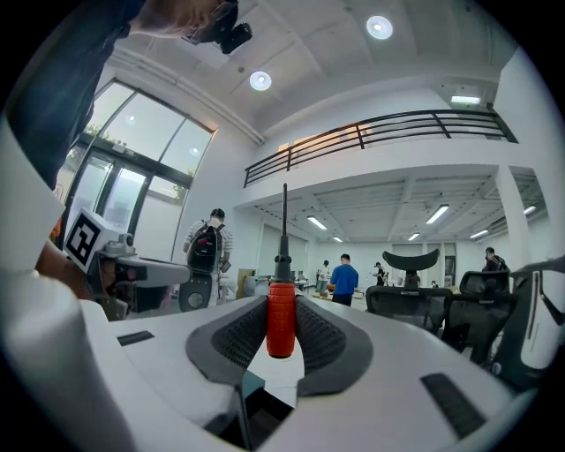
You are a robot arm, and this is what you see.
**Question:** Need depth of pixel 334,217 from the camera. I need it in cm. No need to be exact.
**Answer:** ~381 cm

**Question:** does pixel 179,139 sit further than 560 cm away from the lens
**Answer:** no

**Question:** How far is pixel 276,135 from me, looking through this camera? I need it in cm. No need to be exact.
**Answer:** ~345 cm

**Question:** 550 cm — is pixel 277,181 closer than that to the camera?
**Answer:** yes

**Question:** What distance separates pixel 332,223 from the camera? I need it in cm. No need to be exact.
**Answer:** ~433 cm

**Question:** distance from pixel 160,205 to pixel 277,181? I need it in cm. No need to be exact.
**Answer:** ~255 cm

